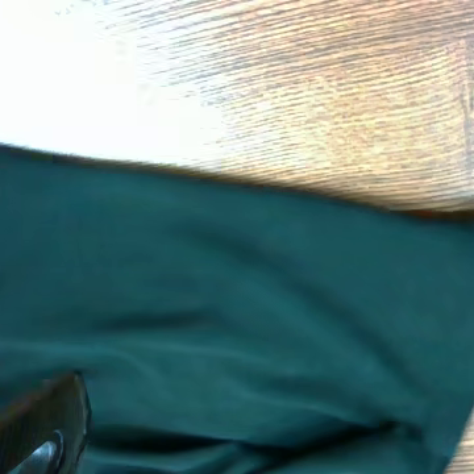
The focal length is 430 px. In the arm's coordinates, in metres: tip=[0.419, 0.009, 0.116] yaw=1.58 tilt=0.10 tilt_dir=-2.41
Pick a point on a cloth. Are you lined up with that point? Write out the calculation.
Cloth: pixel (271, 317)
Spot straight below the gripper: (319, 218)
Error right in the picture ≈ -0.025 m
Error up in the picture ≈ -0.058 m
Picture right, in the arm's axes = (cos(yaw), sin(yaw)) = (cos(1.58), sin(1.58)) = (-0.009, 1.000)
Picture up, in the arm's axes = (-sin(yaw), cos(yaw)) = (-1.000, -0.009)
Move = error right · picture right + error up · picture up = -0.025 · (-0.009, 1.000) + (-0.058) · (-1.000, -0.009) = (0.058, -0.024) m
New position = tip + move = (0.419, 0.009) + (0.058, -0.024) = (0.477, -0.015) m
Length of the move = √(0.058² + (-0.024)²) = 0.063 m
Lined up (within 0.02 m)? 0.063 ≥ 0.02, so no
